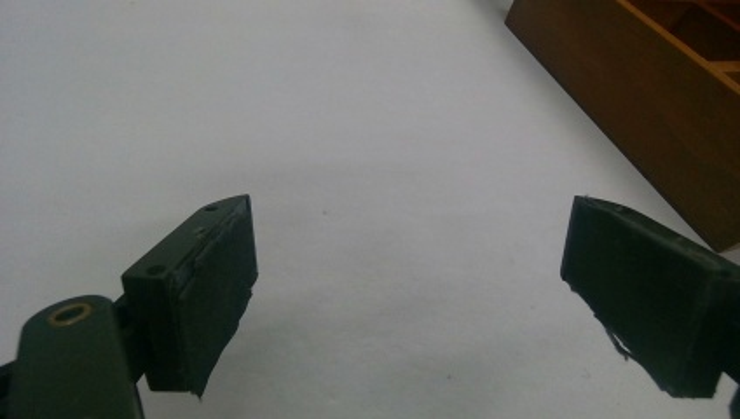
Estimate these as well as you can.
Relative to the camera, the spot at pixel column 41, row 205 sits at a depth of 0.125 m.
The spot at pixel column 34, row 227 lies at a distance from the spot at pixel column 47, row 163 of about 0.029 m.
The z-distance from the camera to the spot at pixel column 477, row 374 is 0.117 m.
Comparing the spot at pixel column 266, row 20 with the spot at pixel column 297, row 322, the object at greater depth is the spot at pixel column 266, row 20.
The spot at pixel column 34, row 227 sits 0.120 m from the camera.
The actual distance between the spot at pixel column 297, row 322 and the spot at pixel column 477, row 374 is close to 0.058 m.
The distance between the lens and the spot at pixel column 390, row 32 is 0.240 m.
